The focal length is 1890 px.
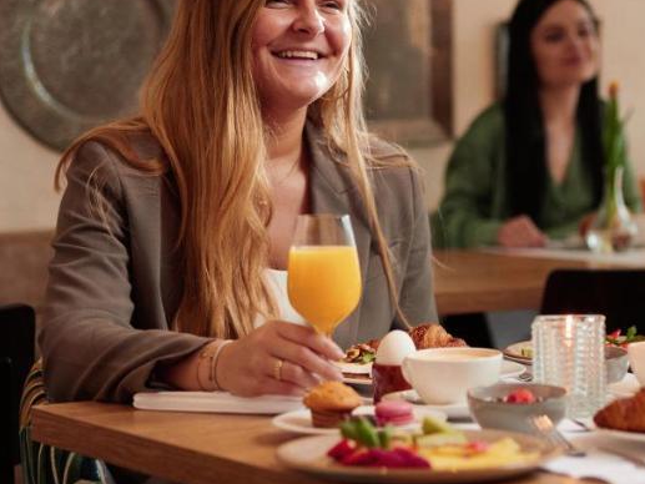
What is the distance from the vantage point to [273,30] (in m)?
2.58

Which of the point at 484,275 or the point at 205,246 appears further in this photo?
the point at 484,275

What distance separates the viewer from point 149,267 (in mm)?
2502

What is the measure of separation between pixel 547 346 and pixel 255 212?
64cm

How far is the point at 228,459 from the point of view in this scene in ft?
5.68

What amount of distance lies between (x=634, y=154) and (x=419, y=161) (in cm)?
90

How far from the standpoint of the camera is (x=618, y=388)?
6.80ft

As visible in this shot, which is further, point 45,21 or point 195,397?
point 45,21

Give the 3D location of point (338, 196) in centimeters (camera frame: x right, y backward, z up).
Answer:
(2, -269, 6)

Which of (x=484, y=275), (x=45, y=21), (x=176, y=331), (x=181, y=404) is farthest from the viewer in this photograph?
(x=45, y=21)

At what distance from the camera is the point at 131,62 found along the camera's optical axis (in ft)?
18.6

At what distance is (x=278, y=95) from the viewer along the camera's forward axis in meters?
2.62

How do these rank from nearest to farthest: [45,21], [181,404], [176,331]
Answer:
[181,404]
[176,331]
[45,21]

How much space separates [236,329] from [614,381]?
0.59 meters

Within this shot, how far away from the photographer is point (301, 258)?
212 centimetres

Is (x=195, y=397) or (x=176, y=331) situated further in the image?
(x=176, y=331)

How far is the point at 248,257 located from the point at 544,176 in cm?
339

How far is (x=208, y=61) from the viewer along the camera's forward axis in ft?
8.49

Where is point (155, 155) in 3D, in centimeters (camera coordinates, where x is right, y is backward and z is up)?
(-23, -257, 12)

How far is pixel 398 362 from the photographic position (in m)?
2.09

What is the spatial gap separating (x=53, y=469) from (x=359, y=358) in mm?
407

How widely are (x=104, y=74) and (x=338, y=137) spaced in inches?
118

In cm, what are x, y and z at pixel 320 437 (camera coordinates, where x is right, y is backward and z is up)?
(0, -180, -19)
